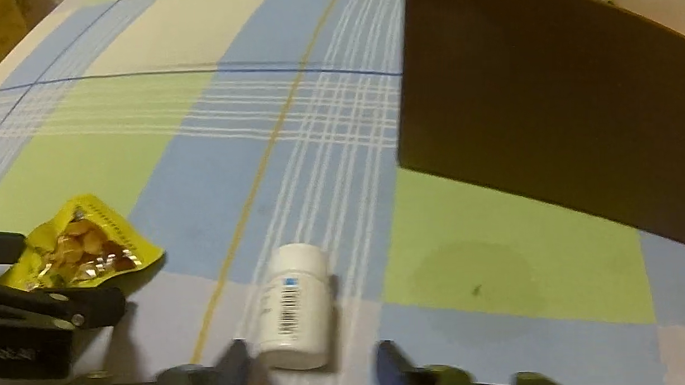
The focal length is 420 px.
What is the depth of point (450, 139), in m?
0.20
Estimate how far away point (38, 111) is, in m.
0.31
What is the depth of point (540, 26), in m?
0.13
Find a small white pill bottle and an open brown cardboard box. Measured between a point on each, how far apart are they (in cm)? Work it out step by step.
Small white pill bottle: pixel (296, 316), depth ≈ 14.4 cm
Open brown cardboard box: pixel (564, 86), depth ≈ 14.4 cm
Difference across the image ≈ 14.6 cm
Depth difference = 14.4 − 14.4 = 0.0 cm
Distance = √(difference across the image² + depth difference²) = √(14.6² + 0.0²) = 14.6 cm
